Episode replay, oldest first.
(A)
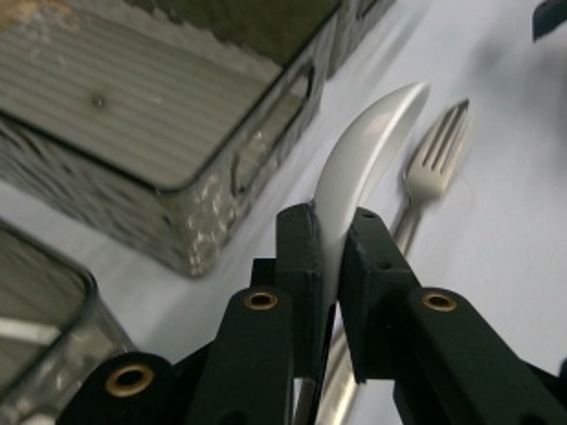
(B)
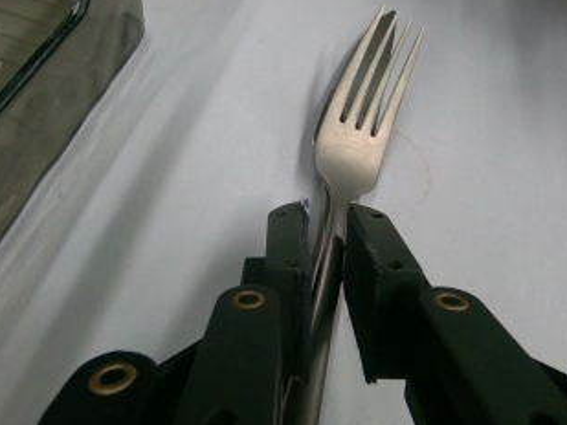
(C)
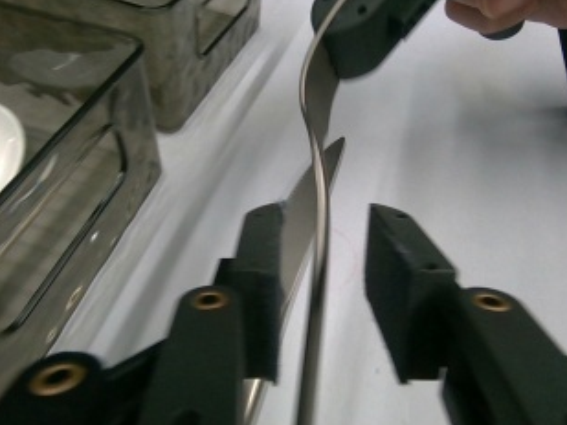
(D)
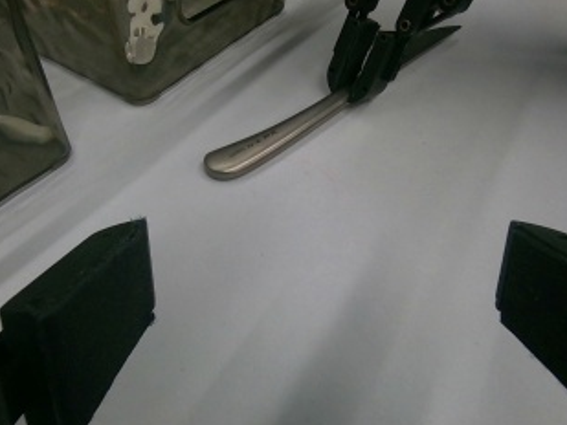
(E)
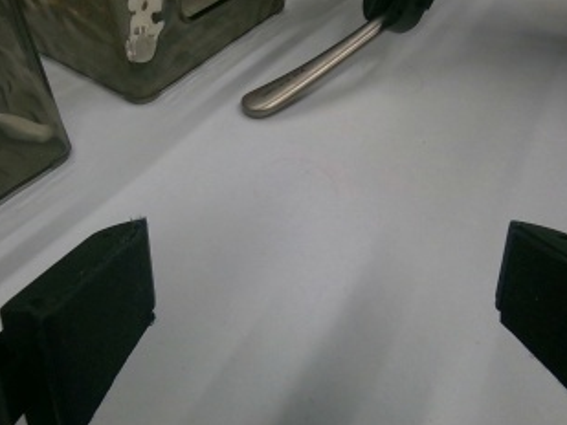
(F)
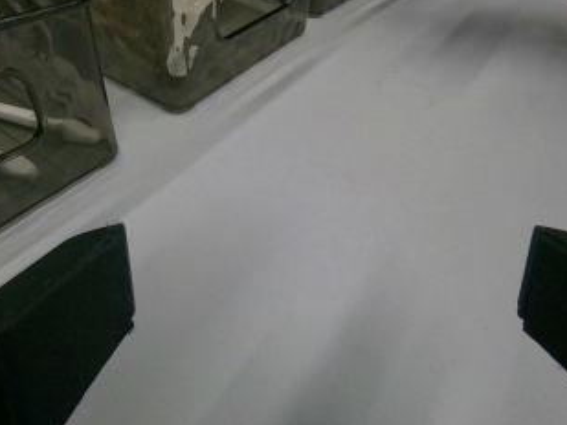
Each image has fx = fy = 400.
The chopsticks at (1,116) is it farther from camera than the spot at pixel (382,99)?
no
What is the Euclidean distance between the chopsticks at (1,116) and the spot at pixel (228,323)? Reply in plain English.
Best guess: 16.1 cm.
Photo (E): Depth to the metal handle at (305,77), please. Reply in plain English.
It's about 21.9 cm away.
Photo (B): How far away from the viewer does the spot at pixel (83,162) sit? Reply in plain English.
Roughly 11.9 cm from the viewpoint.
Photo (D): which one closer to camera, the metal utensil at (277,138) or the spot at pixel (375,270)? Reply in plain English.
The spot at pixel (375,270) is closest.
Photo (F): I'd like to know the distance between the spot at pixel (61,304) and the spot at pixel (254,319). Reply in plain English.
About 10.1 cm.
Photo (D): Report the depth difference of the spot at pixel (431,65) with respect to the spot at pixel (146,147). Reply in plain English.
That's about 7.7 cm.
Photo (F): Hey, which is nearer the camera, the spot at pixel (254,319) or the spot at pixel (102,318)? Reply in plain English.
It's the spot at pixel (102,318).
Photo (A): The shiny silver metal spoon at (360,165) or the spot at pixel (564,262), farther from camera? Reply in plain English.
Farther: the spot at pixel (564,262)
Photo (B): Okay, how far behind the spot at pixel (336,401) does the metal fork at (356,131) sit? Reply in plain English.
Something like 2.8 cm.
